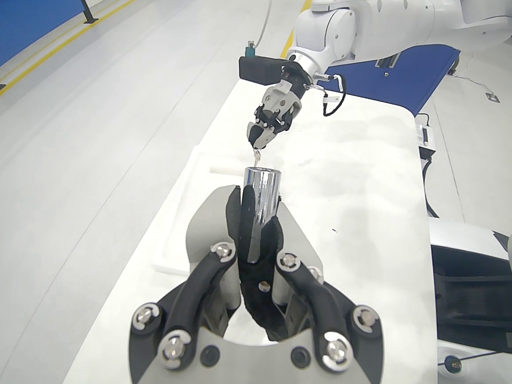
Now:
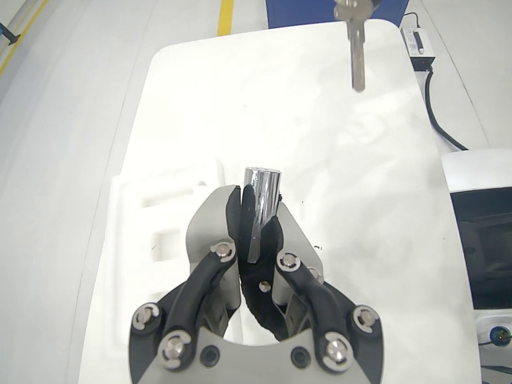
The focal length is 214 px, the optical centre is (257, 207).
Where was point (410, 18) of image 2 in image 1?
[422, 117]
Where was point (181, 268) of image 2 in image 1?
hidden
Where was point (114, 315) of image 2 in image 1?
[178, 232]
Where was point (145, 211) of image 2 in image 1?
[218, 172]
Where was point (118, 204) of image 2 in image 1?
[199, 162]
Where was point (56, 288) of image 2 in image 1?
[52, 238]
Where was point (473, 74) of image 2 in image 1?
[464, 173]
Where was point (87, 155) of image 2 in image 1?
[128, 135]
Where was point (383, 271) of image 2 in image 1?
[377, 257]
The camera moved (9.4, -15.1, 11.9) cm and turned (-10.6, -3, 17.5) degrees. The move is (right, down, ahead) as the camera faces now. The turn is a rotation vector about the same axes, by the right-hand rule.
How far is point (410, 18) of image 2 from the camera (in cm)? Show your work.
Match in image 1: (422, 117)
Lens distortion: too large to triangulate
Estimated depth ≈ 120.8 cm
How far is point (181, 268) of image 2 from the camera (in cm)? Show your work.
Match in image 1: hidden, so can't triangulate
Estimated depth ≈ 32.5 cm
